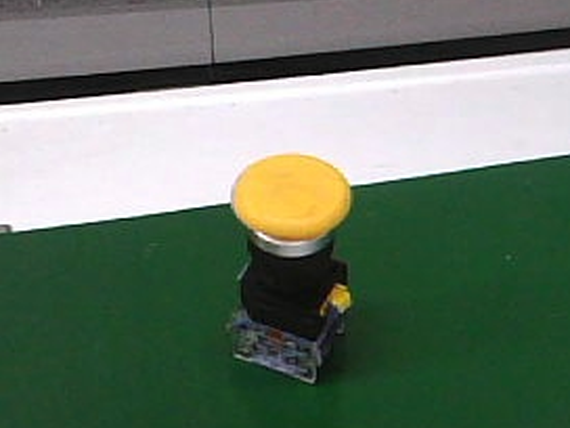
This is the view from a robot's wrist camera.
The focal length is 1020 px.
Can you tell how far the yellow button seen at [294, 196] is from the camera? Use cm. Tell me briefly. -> From the lens, the yellow button seen at [294, 196] is about 31.0 cm away.
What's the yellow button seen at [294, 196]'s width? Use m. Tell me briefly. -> The estimated width of the yellow button seen at [294, 196] is 0.035 m.
